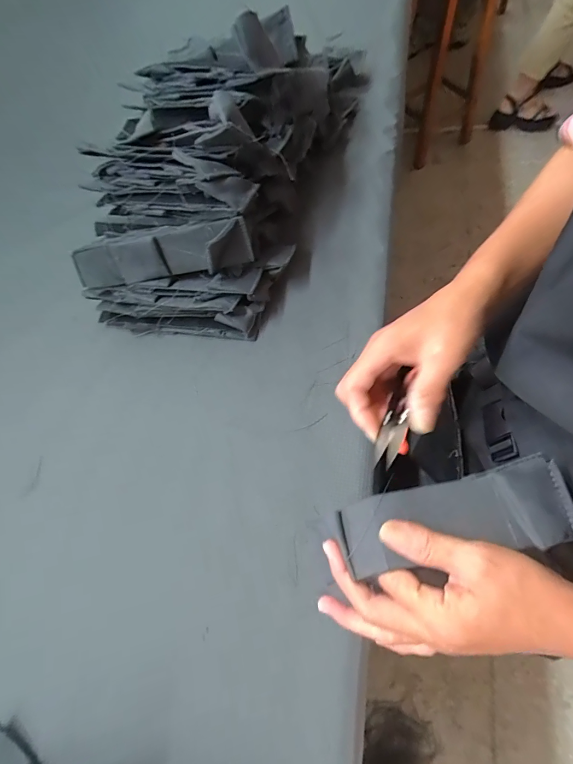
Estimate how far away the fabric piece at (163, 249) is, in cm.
40.7
